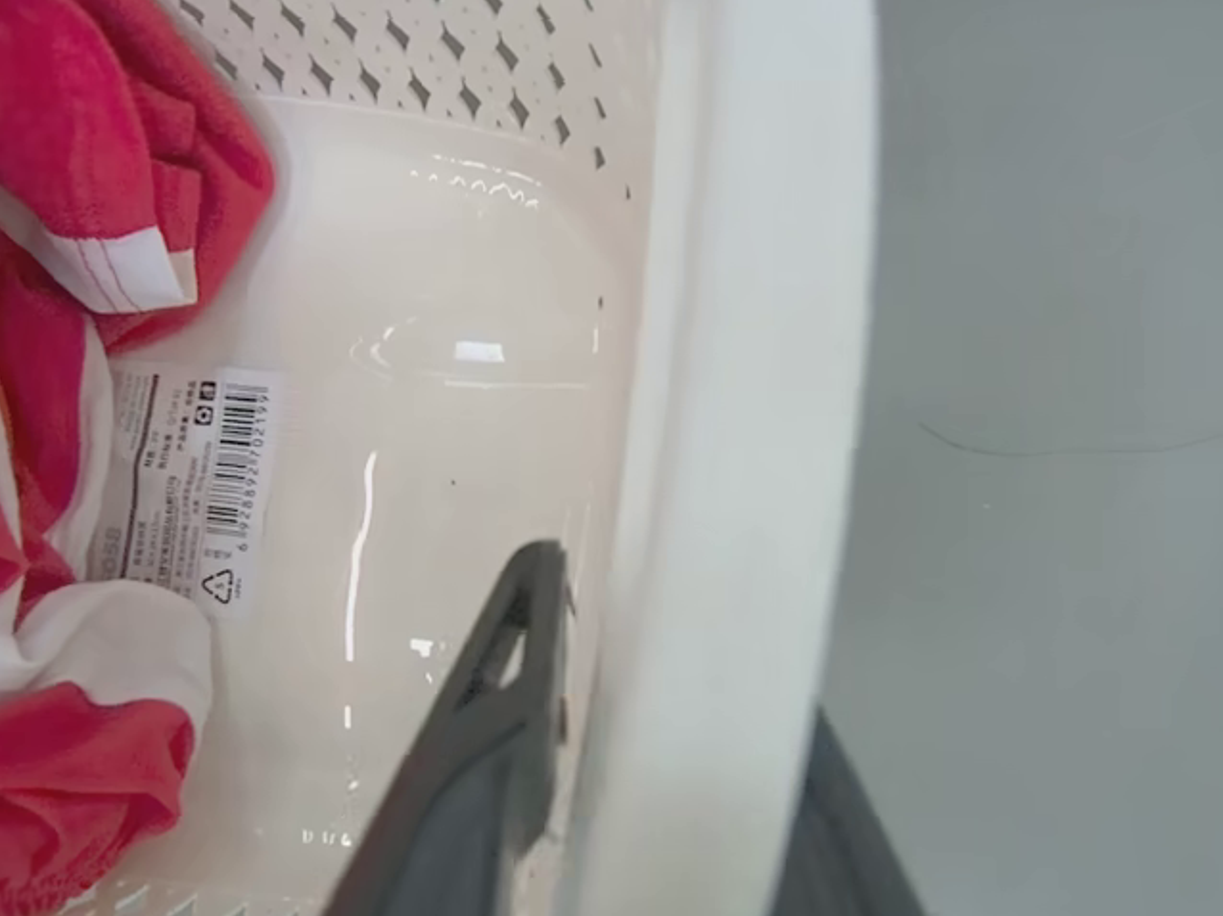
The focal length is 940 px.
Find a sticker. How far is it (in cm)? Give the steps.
Pixel: (188, 485)
Edge pixels: (124, 477), (266, 498)
Apparent span = √((266 - 124)² + (498 - 477)²) = 144 px
Physical span ≈ 3.2 cm
Distance = focal length × physical span / apparent span = 940 × 3.2 / 144 = 20.9 cm
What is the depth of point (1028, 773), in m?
0.19
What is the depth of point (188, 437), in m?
0.21
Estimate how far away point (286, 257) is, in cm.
21.0
